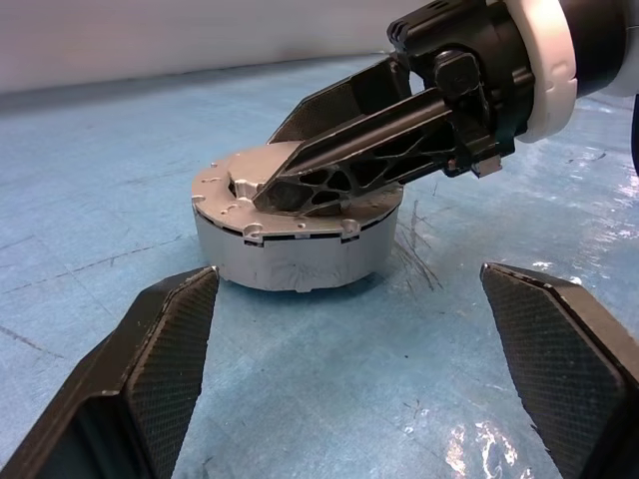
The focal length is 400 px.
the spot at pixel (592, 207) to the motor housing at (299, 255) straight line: 23.3 cm
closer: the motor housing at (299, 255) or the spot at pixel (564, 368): the spot at pixel (564, 368)
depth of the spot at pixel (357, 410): 13.8 cm
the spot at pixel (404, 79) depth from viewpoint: 18.3 cm
